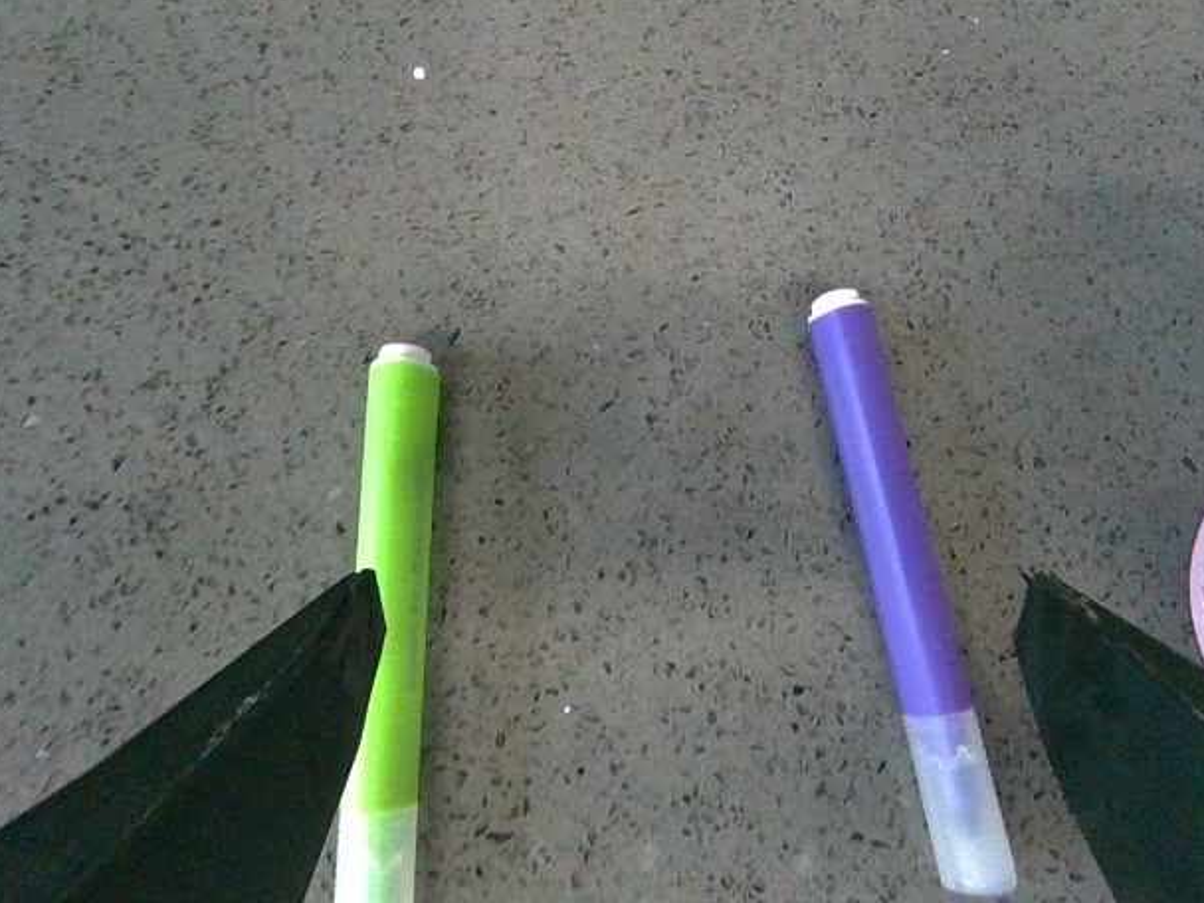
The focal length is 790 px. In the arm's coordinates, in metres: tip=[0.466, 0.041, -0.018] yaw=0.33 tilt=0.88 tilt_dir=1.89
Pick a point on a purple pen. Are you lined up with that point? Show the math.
Purple pen: at (945, 739)
Going straight down, the gripper lands at: (650, 657)
Error right in the picture ≈ 0.058 m
Error up in the picture ≈ -0.015 m
Picture right, in the arm's axes = (cos(yaw), sin(yaw)) = (cos(0.33), sin(0.33)) = (0.946, 0.324)
Picture up, in the arm's axes = (-sin(yaw), cos(yaw)) = (-0.324, 0.946)
Move = error right * picture right + error up * picture up = 0.058 * (0.946, 0.324) + (-0.015) * (-0.324, 0.946) = (0.060, 0.005) m
Goal = tip + move = (0.466, 0.041) + (0.060, 0.005) = (0.526, 0.046) m
Distance to move = sqrt(0.060^2 + 0.005^2) = 0.060 m
Lined up (within 0.02 m)? 0.060 >= 0.02, so no
